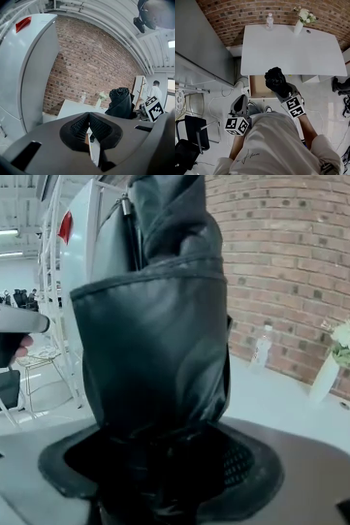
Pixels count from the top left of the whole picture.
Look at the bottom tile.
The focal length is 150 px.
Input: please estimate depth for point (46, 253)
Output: 0.88 meters
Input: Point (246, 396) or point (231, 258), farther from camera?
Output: point (231, 258)
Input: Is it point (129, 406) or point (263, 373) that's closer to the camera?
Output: point (129, 406)
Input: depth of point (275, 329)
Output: 0.63 meters
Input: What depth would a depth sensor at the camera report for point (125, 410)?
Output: 0.07 meters
